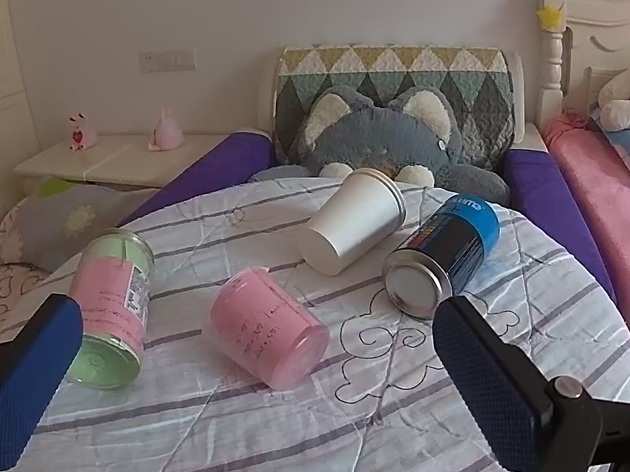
Prompt: Imagine showing someone this image flipped left-to-right; which object would they see farther right, the white paper cup at column 366, row 209 or the pink plastic cup at column 257, row 324?
Response: The pink plastic cup

Prompt: Which direction should the white paper cup at column 366, row 209 be pushed, toward the camera or away from the camera, so it ends up the same distance from the lens as the pink plastic cup at column 257, row 324?
Response: Toward the camera

Prompt: Does the pink plastic cup at column 257, row 324 sit sideways between the white paper cup at column 366, row 209 and the image's right edge?
Response: No

Prompt: If pixel rows were numbered from the bottom of the photo upward, which of the pink plastic cup at column 257, row 324 or the white paper cup at column 366, row 209 would sit on a lower-numbered row?
Response: The pink plastic cup

Prompt: A shout from the camera bounces off each object. Which of the pink plastic cup at column 257, row 324 or the white paper cup at column 366, row 209 sends its echo back quicker?
Response: The pink plastic cup

